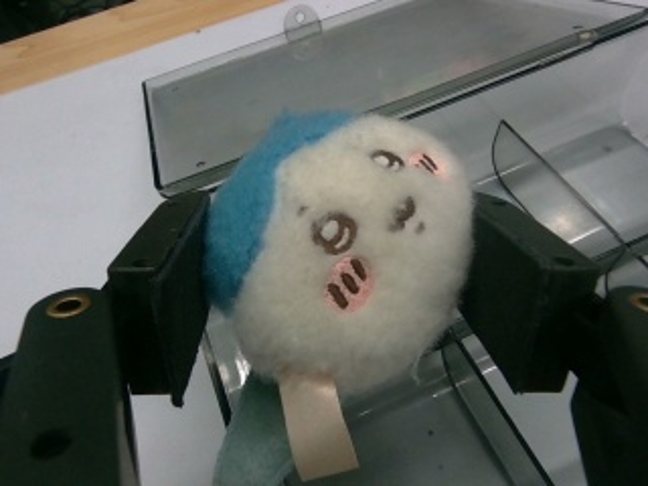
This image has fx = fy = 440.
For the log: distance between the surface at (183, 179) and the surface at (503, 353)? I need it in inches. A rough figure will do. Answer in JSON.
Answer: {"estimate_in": 4}
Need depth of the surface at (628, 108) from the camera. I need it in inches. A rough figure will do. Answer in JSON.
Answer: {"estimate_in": 7}
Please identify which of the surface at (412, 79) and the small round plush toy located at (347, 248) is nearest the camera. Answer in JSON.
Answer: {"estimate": "small round plush toy located at (347, 248)"}
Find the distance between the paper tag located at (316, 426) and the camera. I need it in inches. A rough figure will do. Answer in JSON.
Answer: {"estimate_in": 3}
